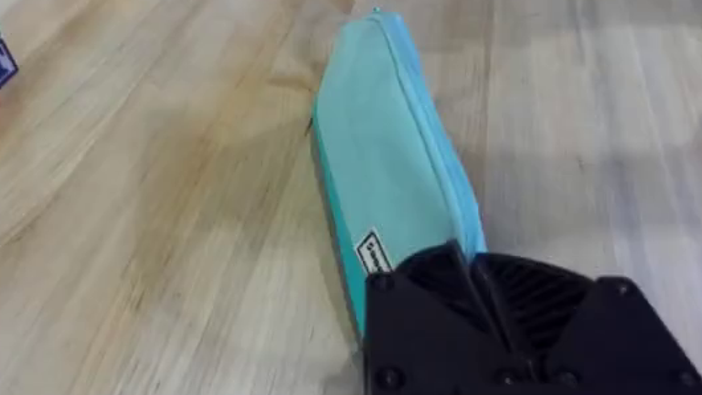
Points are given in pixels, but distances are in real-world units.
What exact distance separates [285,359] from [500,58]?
33.4 cm

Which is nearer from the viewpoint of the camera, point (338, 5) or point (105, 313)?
point (105, 313)

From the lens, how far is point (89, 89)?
0.37m

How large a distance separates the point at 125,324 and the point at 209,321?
0.04m

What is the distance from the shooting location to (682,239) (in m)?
0.34

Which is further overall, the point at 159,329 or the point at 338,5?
the point at 338,5

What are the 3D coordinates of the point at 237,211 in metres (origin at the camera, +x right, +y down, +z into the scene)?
(-0.074, 0.009, 0.317)

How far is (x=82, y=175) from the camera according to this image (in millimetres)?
322

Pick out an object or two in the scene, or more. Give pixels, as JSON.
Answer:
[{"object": "bag", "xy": [388, 169]}]

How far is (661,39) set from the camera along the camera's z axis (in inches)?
19.53

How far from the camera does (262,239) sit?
1.000 feet

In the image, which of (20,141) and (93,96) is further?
(93,96)

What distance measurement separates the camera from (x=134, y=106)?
0.36 metres

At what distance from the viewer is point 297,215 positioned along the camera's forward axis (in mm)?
319

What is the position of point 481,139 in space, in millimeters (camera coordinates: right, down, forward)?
(103, -45, 379)

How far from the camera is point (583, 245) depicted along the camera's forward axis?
32.5 centimetres

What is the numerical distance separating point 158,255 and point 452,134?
230 mm

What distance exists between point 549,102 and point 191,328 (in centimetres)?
33.5
